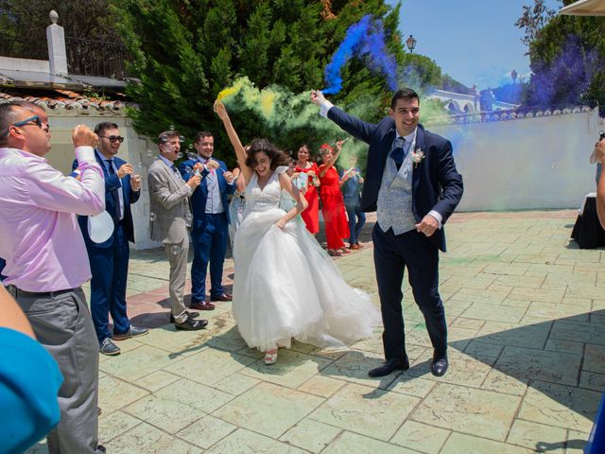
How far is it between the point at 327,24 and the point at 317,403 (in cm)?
728

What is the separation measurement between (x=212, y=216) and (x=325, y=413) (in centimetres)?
317

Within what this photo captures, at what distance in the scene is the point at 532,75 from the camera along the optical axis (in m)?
15.2

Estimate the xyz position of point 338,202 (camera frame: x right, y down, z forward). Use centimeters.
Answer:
(71, -47, 885)

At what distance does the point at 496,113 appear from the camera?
562 inches

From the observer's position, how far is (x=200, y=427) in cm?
307

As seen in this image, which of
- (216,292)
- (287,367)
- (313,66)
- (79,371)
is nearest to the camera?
(79,371)

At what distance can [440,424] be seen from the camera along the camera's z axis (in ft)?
9.69

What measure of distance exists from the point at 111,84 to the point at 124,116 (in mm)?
4889

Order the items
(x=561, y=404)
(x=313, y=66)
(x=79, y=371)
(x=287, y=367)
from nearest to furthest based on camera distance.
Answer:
(x=79, y=371), (x=561, y=404), (x=287, y=367), (x=313, y=66)

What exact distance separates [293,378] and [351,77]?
675 cm

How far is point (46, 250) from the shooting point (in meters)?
2.41

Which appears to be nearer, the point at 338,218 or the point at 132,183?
the point at 132,183

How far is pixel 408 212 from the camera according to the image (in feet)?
11.5

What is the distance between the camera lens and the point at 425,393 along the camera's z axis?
132 inches

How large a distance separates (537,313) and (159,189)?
14.2 ft

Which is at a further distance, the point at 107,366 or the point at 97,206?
the point at 107,366

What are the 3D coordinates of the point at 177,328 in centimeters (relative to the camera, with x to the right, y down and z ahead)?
(-140, 114, 505)

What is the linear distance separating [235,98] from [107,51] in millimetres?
13691

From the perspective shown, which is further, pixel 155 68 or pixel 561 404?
pixel 155 68

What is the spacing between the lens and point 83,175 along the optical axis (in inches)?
96.0

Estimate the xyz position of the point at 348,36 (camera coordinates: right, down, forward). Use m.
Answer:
(0.89, -3.68, 8.71)

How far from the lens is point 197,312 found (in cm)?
543
